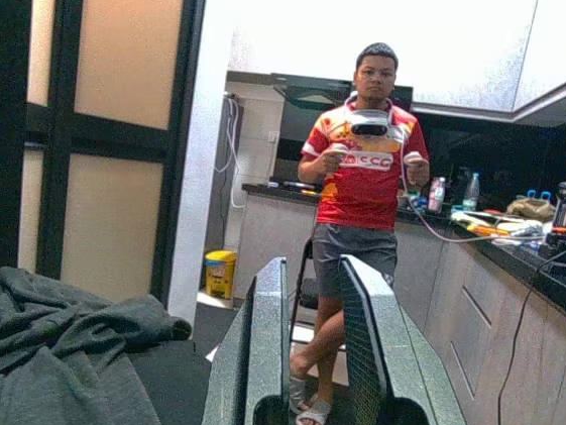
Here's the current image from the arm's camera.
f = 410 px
**Question:** Work out whether the spot at pixel (217, 91) or the spot at pixel (214, 424) is the more distant one.
**Answer:** spot at pixel (217, 91)

**Question:** Of the spot at pixel (176, 68) and the spot at pixel (272, 354), which sits deeper in the scene?
**Answer:** spot at pixel (176, 68)

**Question:** Tell me if the spot at pixel (198, 85) is farther away than the spot at pixel (81, 61). Write 1 for yes and 0 for no.
**Answer:** 1

**Question:** How far away does the spot at pixel (91, 19) sit from the point where this was shot? Answer in cm.
**Answer:** 83.2

